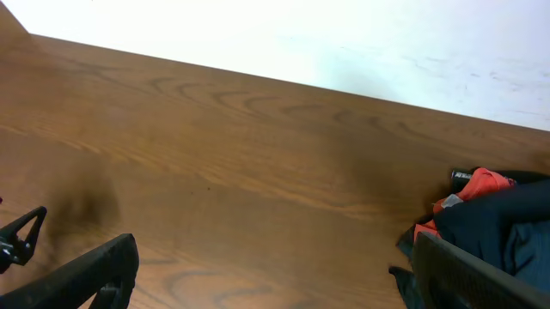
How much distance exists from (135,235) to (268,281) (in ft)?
0.966

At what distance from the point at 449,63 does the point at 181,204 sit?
678 millimetres

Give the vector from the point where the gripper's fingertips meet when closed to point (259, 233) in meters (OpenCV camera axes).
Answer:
(-0.027, 0.134, 0.488)

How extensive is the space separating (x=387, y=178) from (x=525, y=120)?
402 mm

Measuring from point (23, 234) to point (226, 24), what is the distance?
603 mm

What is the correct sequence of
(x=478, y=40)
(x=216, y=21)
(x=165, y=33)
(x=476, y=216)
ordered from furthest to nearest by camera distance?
(x=165, y=33)
(x=216, y=21)
(x=478, y=40)
(x=476, y=216)

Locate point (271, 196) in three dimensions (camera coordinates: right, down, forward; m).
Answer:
(-0.001, 0.096, 0.626)

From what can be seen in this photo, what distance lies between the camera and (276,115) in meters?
0.740

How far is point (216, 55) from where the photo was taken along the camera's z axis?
0.791m

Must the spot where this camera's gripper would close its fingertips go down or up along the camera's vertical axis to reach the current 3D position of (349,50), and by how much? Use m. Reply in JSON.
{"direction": "up", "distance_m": 0.281}

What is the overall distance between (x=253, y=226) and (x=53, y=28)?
0.907m

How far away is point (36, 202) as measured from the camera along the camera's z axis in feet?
2.045

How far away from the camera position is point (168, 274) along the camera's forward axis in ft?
1.789

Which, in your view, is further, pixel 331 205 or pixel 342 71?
pixel 342 71

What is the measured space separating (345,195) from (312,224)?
0.339 feet

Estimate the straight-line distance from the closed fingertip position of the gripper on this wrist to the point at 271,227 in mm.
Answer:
510

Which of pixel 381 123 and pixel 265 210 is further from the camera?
pixel 381 123

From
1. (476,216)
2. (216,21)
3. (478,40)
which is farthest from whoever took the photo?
(216,21)

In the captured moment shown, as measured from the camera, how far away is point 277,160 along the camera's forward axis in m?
0.672

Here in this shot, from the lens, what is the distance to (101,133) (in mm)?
718

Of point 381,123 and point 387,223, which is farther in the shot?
point 381,123

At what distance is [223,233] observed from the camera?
58.4 centimetres

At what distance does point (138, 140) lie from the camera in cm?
70.5

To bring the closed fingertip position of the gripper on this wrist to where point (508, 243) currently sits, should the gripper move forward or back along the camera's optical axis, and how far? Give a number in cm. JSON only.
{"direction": "forward", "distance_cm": 33.4}

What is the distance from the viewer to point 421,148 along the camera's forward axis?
684mm

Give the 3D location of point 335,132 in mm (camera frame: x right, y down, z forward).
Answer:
(161, -52, 711)

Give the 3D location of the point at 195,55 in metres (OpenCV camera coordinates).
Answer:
(-0.225, -0.287, 0.814)
